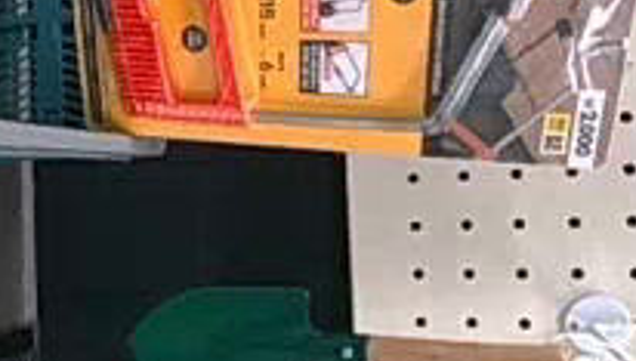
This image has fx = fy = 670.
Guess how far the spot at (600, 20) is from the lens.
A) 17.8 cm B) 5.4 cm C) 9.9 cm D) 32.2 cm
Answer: D)
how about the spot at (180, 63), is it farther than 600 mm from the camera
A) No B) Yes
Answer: A)
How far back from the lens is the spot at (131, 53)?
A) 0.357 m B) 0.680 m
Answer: A)
